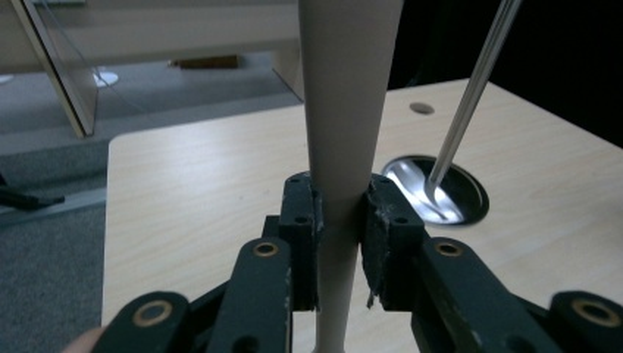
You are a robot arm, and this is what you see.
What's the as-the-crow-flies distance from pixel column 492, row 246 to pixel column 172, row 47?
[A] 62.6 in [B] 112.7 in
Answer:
[A]
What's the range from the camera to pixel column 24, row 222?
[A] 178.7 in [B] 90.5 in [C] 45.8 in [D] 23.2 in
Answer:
[C]
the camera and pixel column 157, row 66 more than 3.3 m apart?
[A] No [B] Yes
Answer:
[A]
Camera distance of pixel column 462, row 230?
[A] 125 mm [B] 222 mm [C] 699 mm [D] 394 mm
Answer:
[D]
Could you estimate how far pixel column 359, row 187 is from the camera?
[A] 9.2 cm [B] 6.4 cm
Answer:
[A]
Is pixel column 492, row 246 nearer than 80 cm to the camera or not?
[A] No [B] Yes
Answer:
[B]
